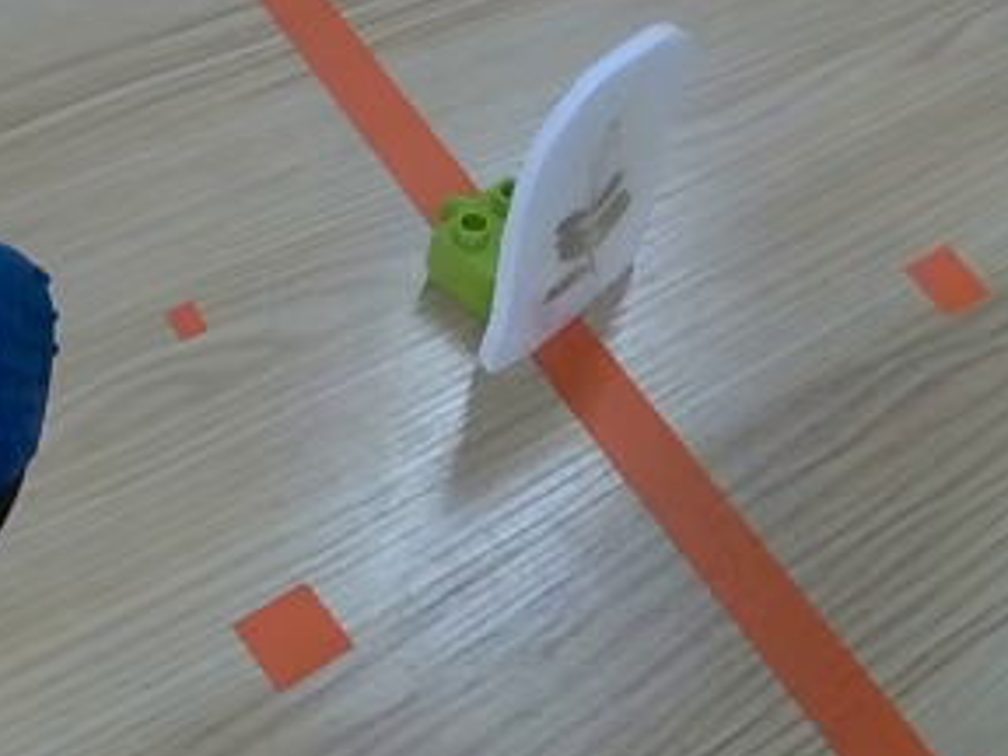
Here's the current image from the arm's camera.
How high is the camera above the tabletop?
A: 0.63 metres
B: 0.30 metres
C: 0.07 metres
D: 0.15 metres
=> B
